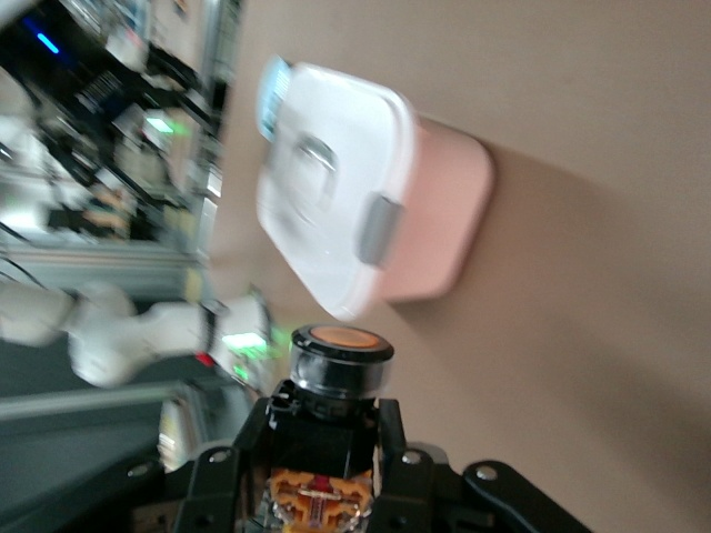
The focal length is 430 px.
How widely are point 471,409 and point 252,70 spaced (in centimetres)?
111.5

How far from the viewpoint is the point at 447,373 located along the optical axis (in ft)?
1.70

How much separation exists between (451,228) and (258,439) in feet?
1.21

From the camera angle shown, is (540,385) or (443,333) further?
(443,333)

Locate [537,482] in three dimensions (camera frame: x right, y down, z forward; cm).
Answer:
(17.2, 20.6, 41.0)

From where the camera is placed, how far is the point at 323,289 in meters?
0.47

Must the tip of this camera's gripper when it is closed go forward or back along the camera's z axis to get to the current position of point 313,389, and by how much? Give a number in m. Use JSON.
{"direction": "back", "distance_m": 0.025}

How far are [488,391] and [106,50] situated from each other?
21.22 inches

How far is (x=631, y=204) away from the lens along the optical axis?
34.9 centimetres

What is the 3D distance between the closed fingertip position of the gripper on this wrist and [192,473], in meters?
0.06

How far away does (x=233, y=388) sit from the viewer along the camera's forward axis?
3.750 feet

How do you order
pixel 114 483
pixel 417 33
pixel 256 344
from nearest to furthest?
pixel 114 483 → pixel 417 33 → pixel 256 344

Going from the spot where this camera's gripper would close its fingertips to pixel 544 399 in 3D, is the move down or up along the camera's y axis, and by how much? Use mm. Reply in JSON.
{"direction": "down", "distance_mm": 65}

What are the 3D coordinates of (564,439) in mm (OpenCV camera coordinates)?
(188, 156, 388)

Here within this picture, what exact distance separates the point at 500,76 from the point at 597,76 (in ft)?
0.38

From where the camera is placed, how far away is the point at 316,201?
494 mm

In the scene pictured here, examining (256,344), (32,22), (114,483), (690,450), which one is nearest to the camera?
(114,483)

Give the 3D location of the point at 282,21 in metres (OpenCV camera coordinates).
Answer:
(-0.184, -0.600, 1.037)

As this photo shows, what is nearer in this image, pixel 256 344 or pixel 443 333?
pixel 443 333

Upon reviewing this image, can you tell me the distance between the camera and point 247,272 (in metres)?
1.18

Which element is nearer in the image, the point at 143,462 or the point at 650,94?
the point at 143,462

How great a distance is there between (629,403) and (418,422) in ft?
0.89

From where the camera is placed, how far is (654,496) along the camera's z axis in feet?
1.07

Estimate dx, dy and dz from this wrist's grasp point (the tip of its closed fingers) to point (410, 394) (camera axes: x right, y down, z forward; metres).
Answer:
(0.080, 0.109, 0.410)

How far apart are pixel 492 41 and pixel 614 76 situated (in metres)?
0.16

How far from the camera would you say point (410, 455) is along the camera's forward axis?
0.382 ft

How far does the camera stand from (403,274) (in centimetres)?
45.2
